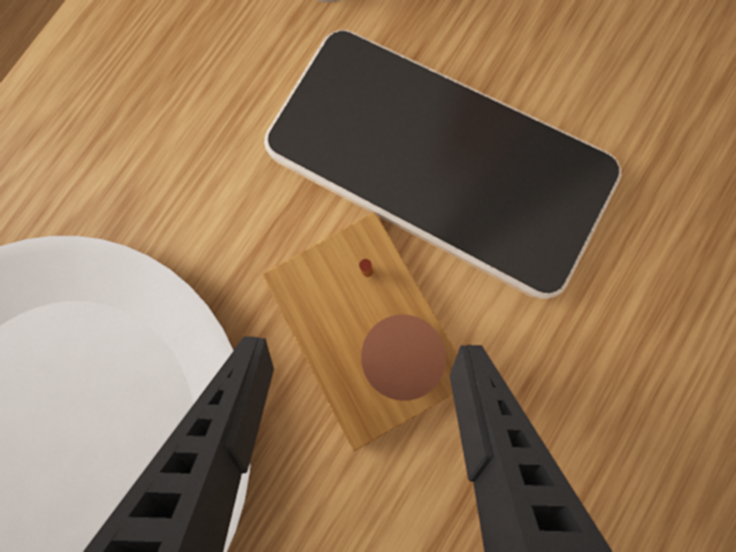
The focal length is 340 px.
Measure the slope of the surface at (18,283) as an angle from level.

Approx. 22°

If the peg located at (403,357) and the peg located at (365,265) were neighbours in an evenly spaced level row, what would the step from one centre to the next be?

Approx. 37 mm

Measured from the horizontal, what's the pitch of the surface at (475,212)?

Approx. 0°

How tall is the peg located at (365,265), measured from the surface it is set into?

Approx. 18 mm

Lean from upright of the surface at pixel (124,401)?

Approx. 90°

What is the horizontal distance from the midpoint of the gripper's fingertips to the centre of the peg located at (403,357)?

Approx. 14 mm

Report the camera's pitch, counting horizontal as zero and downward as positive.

Approx. 82°

